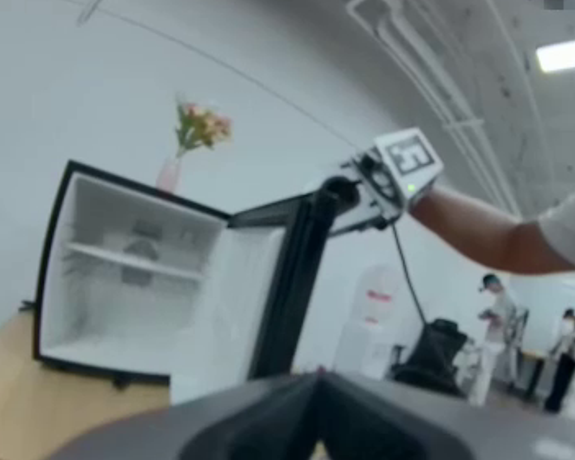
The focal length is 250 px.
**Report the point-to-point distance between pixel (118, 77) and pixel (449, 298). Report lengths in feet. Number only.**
12.3

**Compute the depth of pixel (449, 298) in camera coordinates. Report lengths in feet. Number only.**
8.9

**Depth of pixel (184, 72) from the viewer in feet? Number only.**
4.0

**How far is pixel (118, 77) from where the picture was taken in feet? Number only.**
3.4

